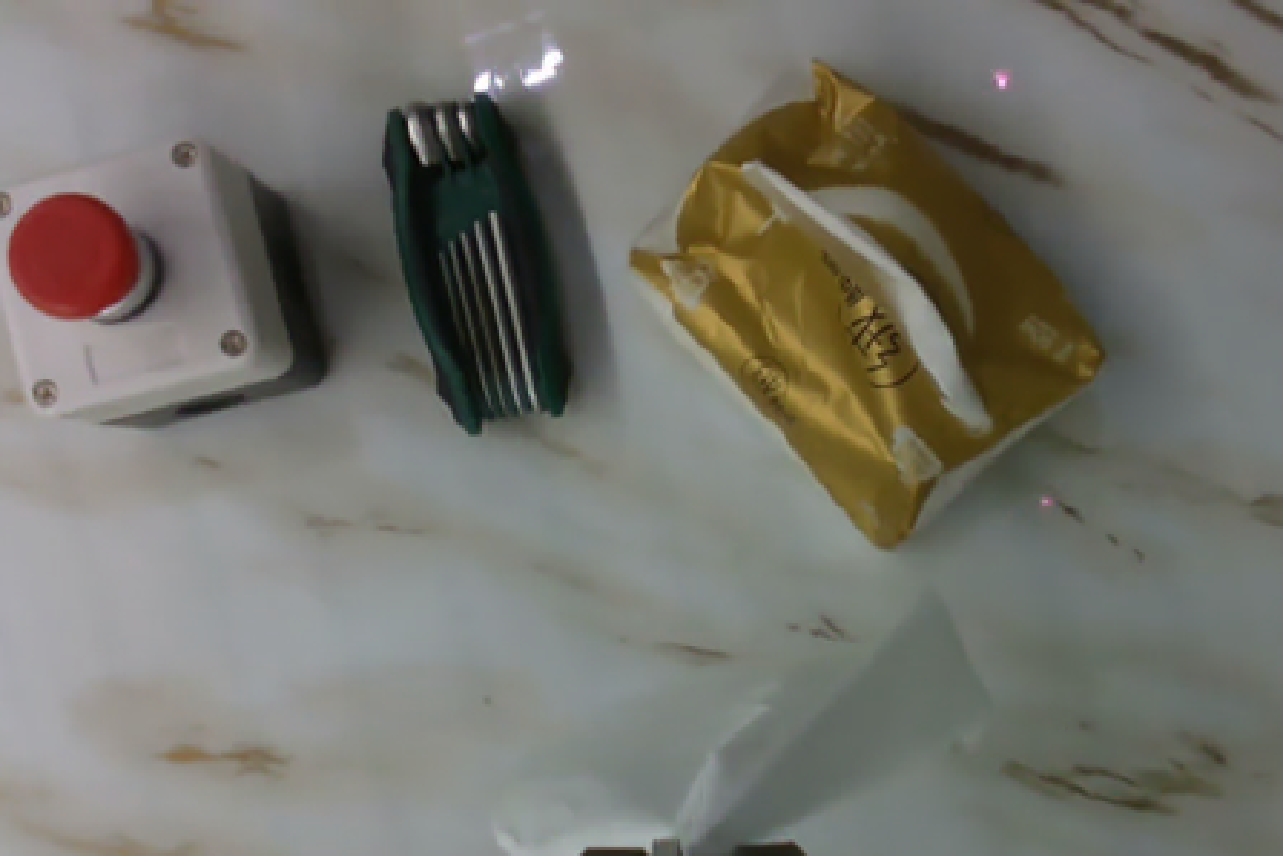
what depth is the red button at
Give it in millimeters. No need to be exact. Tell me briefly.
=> The camera is 358mm from the red button.
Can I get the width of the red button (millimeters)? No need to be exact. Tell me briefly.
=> Somewhere near 35mm.
